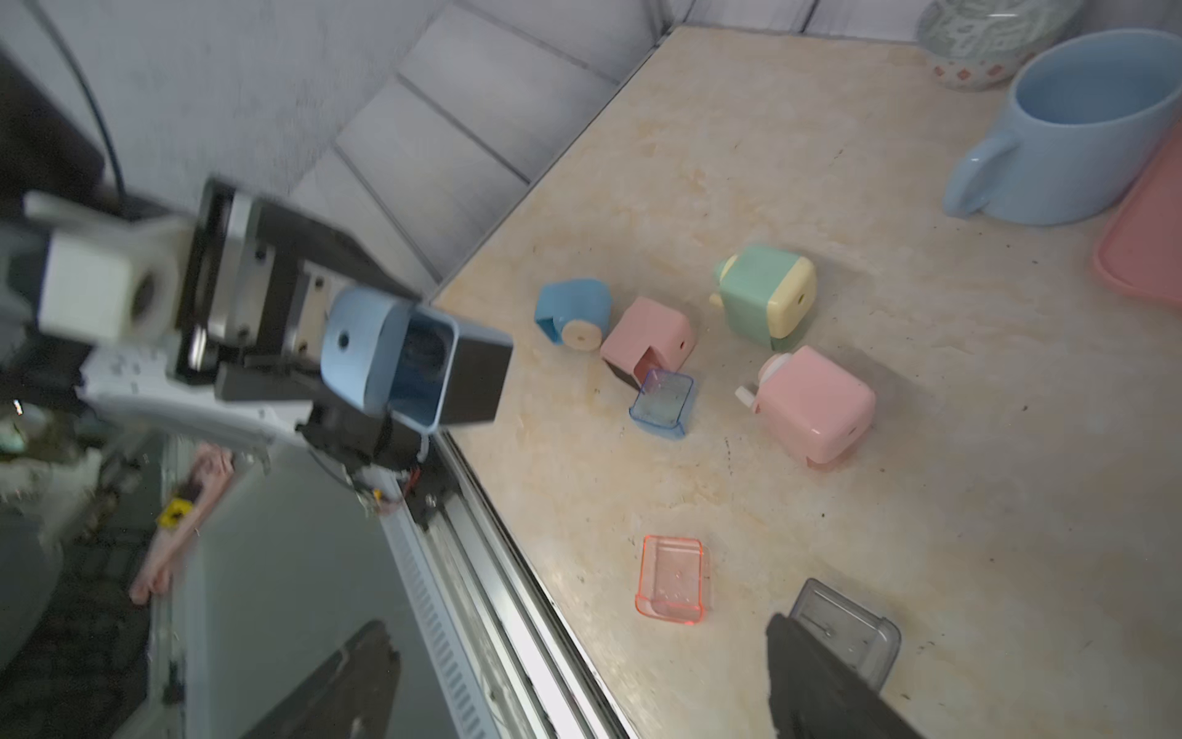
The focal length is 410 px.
(1) What gripper opening do I need for the blue tray in cm? Tell me briefly.
Solution: Width-wise, the blue tray comes in at 5.8 cm.
(2) the pink sharpener, width
Measure in cm. Use a full sentence.
Solution: A grasp on the pink sharpener requires a jaw opening of about 7.8 cm.
(3) What's the length of the vector from the blue tray near (x=661, y=396) to the pink sharpener near (x=649, y=335) in cm? Use a full sentence.
Solution: The distance from the blue tray to the pink sharpener is 6.4 cm.
